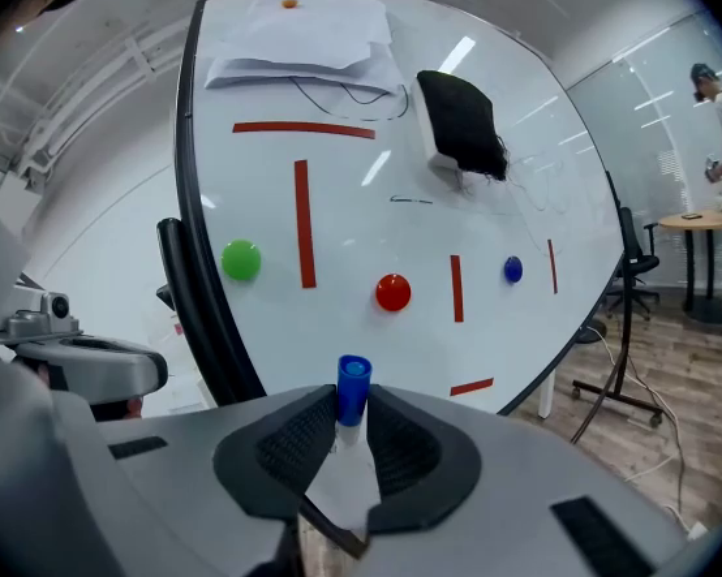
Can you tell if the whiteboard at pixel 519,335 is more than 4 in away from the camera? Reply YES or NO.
YES
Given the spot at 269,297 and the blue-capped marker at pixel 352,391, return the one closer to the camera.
blue-capped marker at pixel 352,391
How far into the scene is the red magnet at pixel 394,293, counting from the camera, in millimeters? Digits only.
156
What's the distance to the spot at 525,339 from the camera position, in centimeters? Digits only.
20.9
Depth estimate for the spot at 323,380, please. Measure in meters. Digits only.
0.149
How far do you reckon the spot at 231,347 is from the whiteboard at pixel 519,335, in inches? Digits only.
12.1
